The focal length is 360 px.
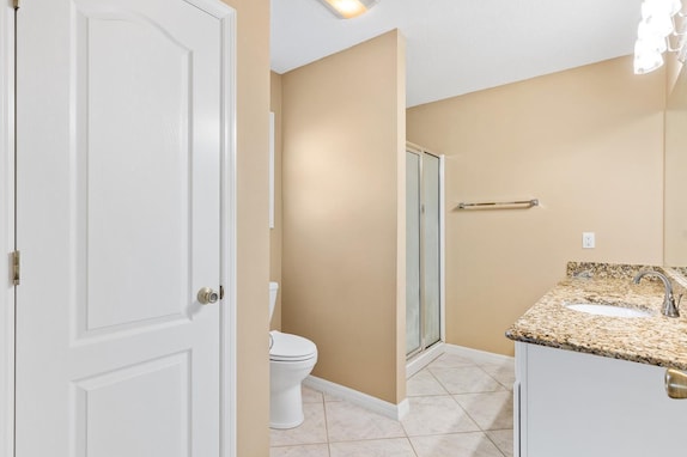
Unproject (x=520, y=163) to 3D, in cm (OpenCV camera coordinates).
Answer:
(140, -51, 289)

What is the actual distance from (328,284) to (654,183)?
225cm

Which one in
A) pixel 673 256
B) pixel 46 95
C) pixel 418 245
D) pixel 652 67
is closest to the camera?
pixel 46 95

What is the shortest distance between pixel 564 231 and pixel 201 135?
8.43 feet

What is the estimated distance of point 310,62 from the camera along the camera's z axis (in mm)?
2619

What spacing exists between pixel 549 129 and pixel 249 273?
250 cm

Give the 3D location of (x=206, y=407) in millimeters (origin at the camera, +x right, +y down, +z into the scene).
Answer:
(-509, 665, 1335)

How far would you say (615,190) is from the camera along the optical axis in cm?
251

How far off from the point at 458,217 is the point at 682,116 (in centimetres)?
161

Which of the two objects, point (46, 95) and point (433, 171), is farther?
point (433, 171)

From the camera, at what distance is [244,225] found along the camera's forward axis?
150cm

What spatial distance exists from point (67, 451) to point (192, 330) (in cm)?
46

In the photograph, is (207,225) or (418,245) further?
(418,245)

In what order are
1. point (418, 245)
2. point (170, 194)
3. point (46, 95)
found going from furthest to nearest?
point (418, 245)
point (170, 194)
point (46, 95)

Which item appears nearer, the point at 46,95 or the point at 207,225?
the point at 46,95

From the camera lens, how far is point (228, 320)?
1.40 metres

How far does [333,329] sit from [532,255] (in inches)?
64.9

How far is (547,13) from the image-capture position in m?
2.03

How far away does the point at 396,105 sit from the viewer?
7.19 feet

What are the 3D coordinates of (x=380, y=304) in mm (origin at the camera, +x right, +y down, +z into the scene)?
(228, 479, 2276)

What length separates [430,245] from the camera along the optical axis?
3143 millimetres

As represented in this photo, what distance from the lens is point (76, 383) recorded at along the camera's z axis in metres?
1.03

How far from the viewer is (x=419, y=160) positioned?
2.99 metres
